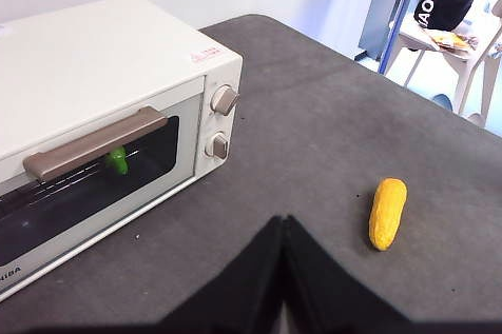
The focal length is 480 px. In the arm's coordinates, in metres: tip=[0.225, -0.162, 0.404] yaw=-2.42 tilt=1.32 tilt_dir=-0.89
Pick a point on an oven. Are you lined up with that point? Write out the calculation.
Oven: at (75, 135)
Going straight down, the gripper lands: below the picture
Gap right in the picture ≈ -0.163 m
Gap up in the picture ≈ 0.275 m
Picture right, in the arm's axes = (cos(yaw), sin(yaw)) = (cos(-2.42), sin(-2.42)) = (-0.751, -0.661)
Picture up, in the arm's axes = (-sin(yaw), cos(yaw)) = (0.661, -0.751)
Move = gap right × picture right + gap up × picture up = -0.163 × (-0.751, -0.661) + 0.275 × (0.661, -0.751) = (0.304, -0.099) m
Target = tip + move = (0.225, -0.162) + (0.304, -0.099) = (0.529, -0.261) m
Distance to move = √(0.304² + (-0.099)²) = 0.320 m
Lined up (within 0.02 m)? 0.320 ≥ 0.02, so no
